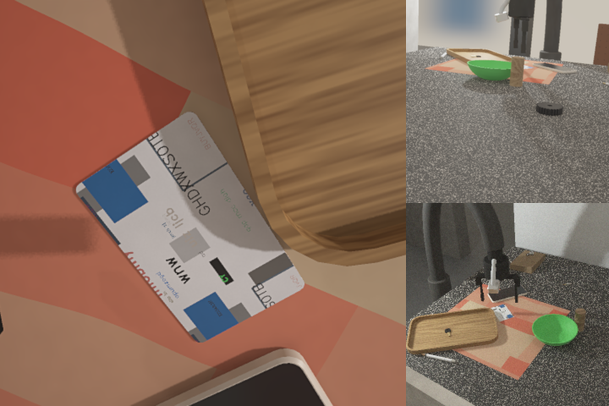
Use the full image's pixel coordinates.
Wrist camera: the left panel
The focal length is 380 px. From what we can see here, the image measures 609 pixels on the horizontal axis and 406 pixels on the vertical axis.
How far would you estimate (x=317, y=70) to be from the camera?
0.128 meters

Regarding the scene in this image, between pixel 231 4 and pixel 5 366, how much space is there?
17.6 cm

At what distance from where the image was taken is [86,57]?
0.426ft

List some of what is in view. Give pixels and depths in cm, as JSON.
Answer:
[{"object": "card", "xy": [191, 229], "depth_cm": 15.0}]

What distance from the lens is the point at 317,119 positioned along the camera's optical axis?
0.438 feet

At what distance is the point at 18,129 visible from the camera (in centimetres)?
13.8

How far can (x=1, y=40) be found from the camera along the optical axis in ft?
0.421

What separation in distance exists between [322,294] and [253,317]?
1.22 inches

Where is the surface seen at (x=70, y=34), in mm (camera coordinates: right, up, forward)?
(-44, 56, 127)

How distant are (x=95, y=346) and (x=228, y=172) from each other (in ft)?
0.322

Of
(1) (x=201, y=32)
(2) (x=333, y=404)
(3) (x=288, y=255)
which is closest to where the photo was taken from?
(1) (x=201, y=32)

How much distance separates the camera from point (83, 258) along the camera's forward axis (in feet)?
0.509

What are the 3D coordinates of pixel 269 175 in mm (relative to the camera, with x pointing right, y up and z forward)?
(22, 9, 127)

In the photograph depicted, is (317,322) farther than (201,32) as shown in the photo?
Yes

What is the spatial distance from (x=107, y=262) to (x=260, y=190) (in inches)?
2.76

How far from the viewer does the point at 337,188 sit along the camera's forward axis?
5.58 inches

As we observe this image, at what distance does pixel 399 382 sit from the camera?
17.6cm
